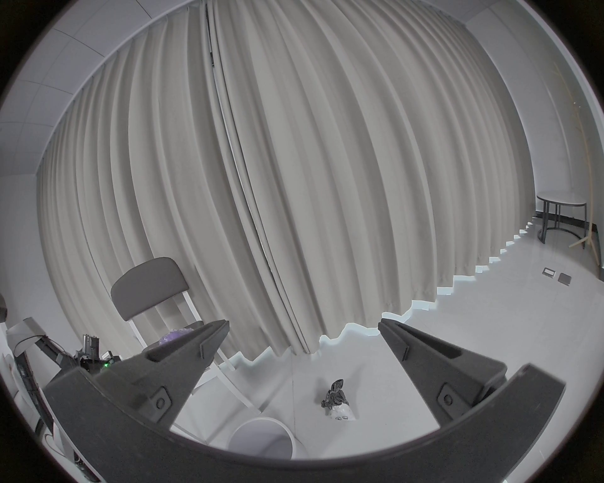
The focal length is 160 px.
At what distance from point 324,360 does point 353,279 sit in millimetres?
481

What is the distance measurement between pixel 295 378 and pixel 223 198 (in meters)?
0.977

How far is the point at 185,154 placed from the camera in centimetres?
63.5

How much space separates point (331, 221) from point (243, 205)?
403 mm

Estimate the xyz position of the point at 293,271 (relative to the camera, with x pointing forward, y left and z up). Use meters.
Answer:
(0.753, 0.034, -0.134)

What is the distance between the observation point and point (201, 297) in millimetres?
839

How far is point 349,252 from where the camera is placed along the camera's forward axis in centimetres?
78.6

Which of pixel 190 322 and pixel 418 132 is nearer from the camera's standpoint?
pixel 418 132

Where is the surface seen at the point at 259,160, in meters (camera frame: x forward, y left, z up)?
(0.653, 0.180, 0.359)

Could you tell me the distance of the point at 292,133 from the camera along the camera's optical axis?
0.647 metres

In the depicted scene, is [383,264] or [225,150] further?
[383,264]

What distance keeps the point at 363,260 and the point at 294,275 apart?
33.9 centimetres

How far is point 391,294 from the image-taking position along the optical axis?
84.0 cm

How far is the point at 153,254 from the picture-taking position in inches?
27.28

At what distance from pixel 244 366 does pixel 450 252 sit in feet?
4.856

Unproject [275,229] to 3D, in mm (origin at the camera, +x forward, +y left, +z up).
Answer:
(691, 110, 55)

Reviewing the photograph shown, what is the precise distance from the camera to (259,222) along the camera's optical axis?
2.198 feet

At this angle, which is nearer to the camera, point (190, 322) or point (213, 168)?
point (213, 168)

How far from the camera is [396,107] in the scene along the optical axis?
1.948 ft

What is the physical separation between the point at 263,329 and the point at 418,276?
95.1 centimetres

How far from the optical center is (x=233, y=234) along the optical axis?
0.728 m
